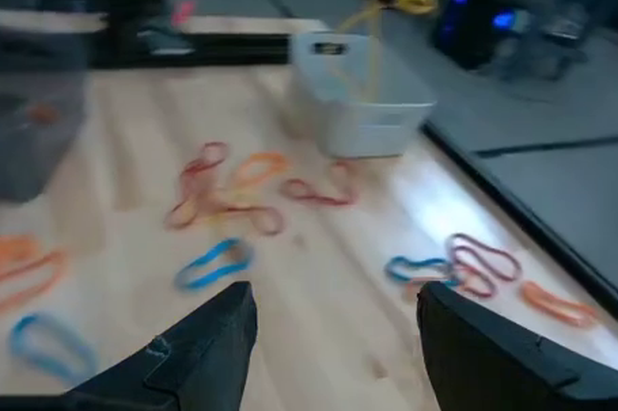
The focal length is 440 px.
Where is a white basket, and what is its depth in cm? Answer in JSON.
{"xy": [360, 129], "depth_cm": 53.0}
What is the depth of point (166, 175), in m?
0.472
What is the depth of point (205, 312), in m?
0.085
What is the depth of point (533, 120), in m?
2.834
